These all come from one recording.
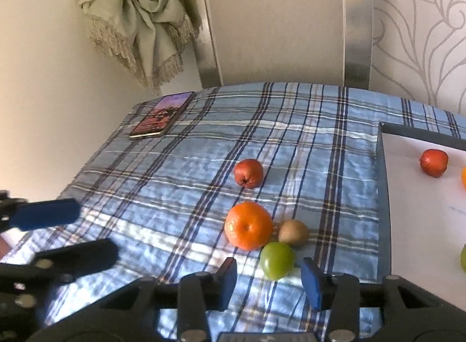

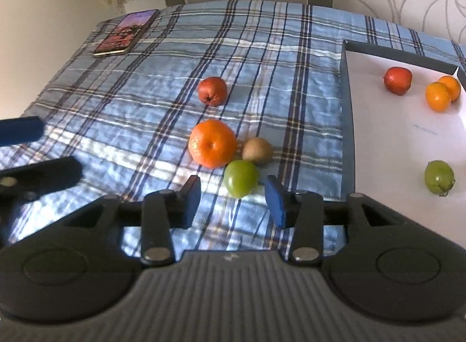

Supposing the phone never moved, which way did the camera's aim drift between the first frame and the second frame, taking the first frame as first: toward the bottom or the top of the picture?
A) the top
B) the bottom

B

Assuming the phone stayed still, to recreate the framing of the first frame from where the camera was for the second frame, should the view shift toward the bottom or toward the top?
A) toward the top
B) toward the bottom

A

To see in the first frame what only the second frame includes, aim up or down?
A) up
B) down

B

